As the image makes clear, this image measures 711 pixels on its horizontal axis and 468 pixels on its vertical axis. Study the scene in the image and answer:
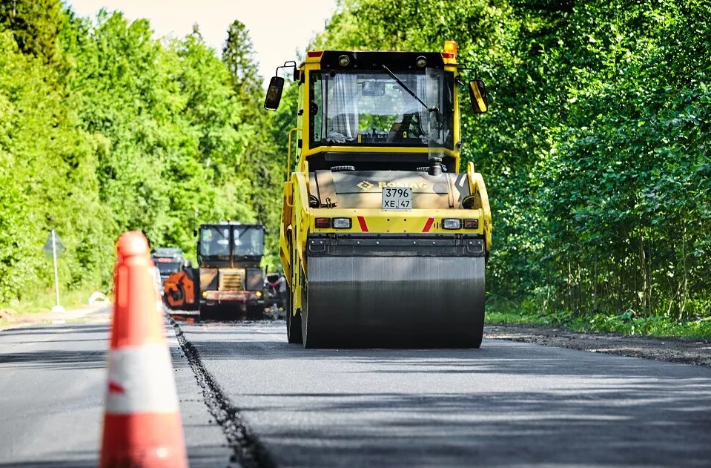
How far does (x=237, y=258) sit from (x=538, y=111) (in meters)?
13.1

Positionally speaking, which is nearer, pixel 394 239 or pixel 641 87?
pixel 394 239

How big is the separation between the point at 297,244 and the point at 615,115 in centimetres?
1335

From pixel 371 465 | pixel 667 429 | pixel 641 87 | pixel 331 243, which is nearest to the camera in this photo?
pixel 371 465

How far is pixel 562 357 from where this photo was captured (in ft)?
71.3

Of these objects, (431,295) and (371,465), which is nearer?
(371,465)

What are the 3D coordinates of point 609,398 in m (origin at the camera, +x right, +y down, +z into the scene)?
(1.74, 1.13, 14.02)

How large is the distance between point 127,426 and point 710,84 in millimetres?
22770

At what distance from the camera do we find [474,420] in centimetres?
1202

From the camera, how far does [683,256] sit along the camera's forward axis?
122ft

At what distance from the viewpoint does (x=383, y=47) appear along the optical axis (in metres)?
79.6

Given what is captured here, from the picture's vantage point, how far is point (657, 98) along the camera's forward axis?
3246 centimetres

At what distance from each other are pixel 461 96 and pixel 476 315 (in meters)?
33.5

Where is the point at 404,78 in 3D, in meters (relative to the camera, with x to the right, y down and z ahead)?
(0.65, -2.07, 27.14)

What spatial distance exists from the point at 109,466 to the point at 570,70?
137 feet

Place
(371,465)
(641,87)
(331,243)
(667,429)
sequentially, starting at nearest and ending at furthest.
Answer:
(371,465), (667,429), (331,243), (641,87)

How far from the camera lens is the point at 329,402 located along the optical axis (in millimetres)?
13943

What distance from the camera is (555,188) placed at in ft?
128

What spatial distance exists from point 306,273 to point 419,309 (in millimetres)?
1398

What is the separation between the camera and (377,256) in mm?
23586

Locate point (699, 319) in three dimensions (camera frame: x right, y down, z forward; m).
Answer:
(6.03, 1.49, 35.77)

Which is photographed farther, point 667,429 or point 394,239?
point 394,239

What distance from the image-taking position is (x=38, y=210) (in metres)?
73.0
